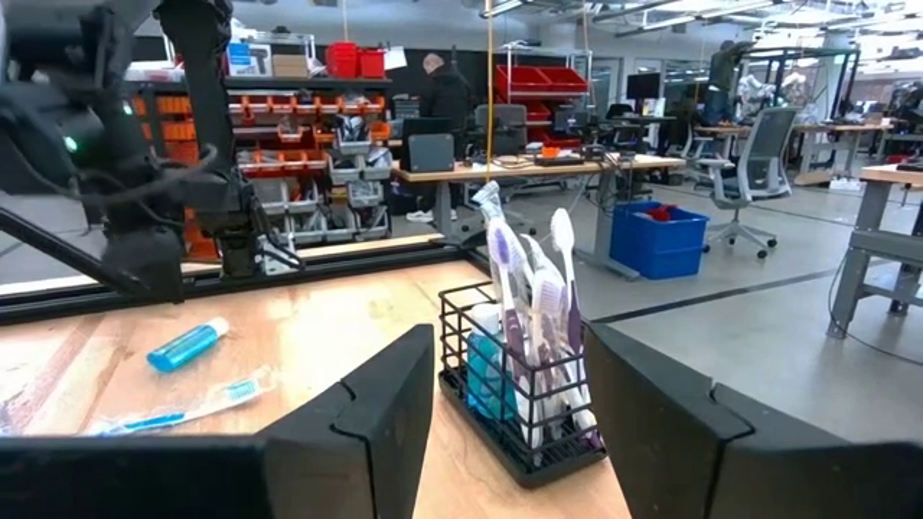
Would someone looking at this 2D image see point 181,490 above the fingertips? no
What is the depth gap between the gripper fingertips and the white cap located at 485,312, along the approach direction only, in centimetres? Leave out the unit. 25.0
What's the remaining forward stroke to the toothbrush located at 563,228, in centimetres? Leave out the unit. 23.7
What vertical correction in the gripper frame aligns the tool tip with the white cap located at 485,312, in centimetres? down 11.8
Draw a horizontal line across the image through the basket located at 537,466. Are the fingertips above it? yes
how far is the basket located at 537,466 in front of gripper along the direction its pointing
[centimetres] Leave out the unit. 16.9
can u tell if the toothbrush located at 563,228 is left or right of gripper right
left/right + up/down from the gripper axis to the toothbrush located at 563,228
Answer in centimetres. right 6.3 / down 4.2
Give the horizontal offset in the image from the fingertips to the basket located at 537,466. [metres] right 0.043
